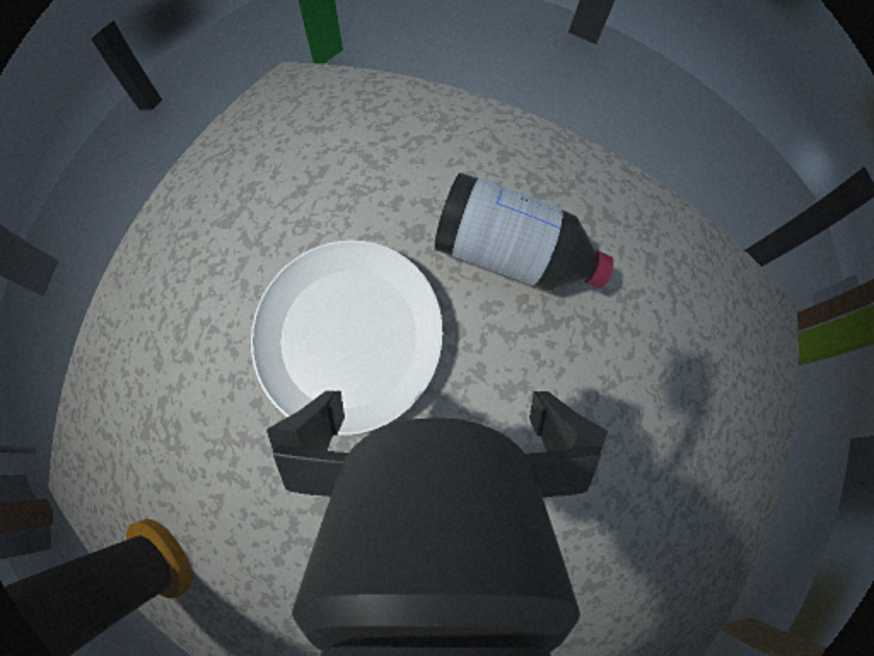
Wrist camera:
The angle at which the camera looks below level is 75°.
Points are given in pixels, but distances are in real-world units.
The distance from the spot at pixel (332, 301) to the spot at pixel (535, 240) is 17 centimeters.
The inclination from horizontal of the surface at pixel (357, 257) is 43°.
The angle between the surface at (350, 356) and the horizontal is 0°.
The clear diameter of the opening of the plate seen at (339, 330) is 15 centimeters.
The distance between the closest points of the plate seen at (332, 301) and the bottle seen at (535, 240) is 2 centimeters.
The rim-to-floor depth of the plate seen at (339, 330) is 2 centimeters.
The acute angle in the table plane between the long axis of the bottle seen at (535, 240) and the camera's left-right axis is 20°.
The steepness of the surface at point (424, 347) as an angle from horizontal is 41°.
